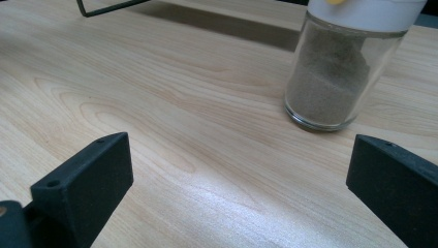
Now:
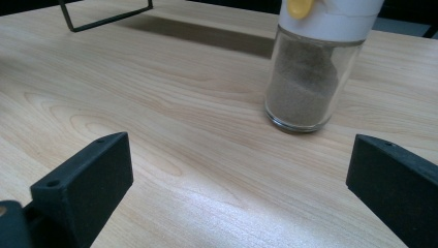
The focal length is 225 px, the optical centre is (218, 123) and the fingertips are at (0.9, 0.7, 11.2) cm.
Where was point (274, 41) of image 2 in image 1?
[301, 30]
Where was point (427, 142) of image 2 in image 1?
out of view
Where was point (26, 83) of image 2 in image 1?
[36, 68]
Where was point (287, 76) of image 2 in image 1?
[313, 70]
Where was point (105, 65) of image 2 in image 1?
[117, 52]
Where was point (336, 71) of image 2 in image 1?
[369, 66]
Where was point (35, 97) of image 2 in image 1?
[45, 83]
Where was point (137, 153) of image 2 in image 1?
[148, 146]
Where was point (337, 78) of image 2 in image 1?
[369, 73]
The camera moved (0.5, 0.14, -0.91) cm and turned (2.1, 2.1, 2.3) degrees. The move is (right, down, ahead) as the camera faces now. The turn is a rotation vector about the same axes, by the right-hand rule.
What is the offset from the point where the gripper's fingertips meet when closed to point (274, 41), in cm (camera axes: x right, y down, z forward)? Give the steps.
Match in image 1: (301, 30)
Lens distortion: small
Without the rotation = (301, 30) rotated by (-2.1, -2.1, -2.3) degrees = (287, 38)
Disparity in x = 287 - 274 = 13 px
Pixels from centre = 287 - 218 = 69 px
Depth = (focal length * move right - pixels from centre * move ahead) / disparity = (225 * 0.5 - 69 * (-0.91)) / 13 = (112.5 - (-62.79)) / 13 = 175.29 / 13 = 13.5 cm
Right of the camera = (x - centre x) * depth / focal length = (274 - 218) * 13.5 / 225 = 3.4 cm
Down from the camera = (y - centre y) * depth / focal length = (41 - 123) * 13.5 / 225 = -4.9 cm
Offset = (right, down, depth) - fingertips = (3.4, -4.9, 13.5) - (0.9, 0.7, 11.2) = (2.5, -5.6, 2.3) cm
Between the fingers? no
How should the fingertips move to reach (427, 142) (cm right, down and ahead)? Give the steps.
Match in image 1: out of view, so can't triangulate
Estimated depth: about 14.8 cm
Right of the camera = (x - centre x) * depth / focal length = (427 - 218) * 14.8 / 225 = 13.7 cm
Down from the camera = (y - centre y) * depth / focal length = (142 - 123) * 14.8 / 225 = 1.2 cm
Offset = (right, down, depth) - fingertips = (13.7, 1.2, 14.8) - (0.9, 0.7, 11.2) = (12.8, 0.5, 3.6) cm
Between the fingers? no
